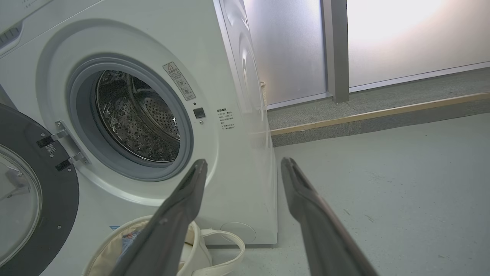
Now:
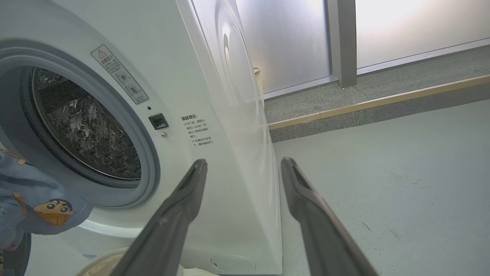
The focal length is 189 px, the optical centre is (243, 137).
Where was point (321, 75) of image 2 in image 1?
[318, 91]
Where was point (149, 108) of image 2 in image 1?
[194, 103]
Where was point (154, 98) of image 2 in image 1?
[199, 96]
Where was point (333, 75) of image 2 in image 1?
[328, 91]
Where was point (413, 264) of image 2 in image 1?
[381, 240]
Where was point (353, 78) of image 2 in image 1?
[345, 95]
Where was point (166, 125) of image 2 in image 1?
[203, 116]
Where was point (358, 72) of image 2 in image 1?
[350, 90]
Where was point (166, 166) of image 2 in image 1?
[198, 145]
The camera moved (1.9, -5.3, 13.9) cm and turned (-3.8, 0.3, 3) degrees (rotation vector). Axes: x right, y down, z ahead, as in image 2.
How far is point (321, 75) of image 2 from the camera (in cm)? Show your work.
Match in image 1: (318, 91)
Lens distortion: small
Corrected for the turn = (318, 91) rotated by (3.8, -0.3, -3) degrees = (315, 74)
Shift in x = 315 − 321 = -6 px, too small to triangulate
Depth ≈ 115.5 cm
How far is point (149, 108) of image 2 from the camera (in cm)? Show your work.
Match in image 1: (194, 103)
Lens distortion: small
Corrected for the turn = (194, 103) rotated by (3.8, -0.3, -3) degrees = (190, 93)
Shift in x = 190 − 149 = 41 px
Pixels from centre = 190 − 243 = -53 px
Depth = (focal length × move right − pixels from centre × move ahead) ÷ shift = (189 × 1.9 − (-53) × 13.9) ÷ 41 = (359.1 − (-736.7)) ÷ 41 = 1095.8 ÷ 41 = 26.7 cm
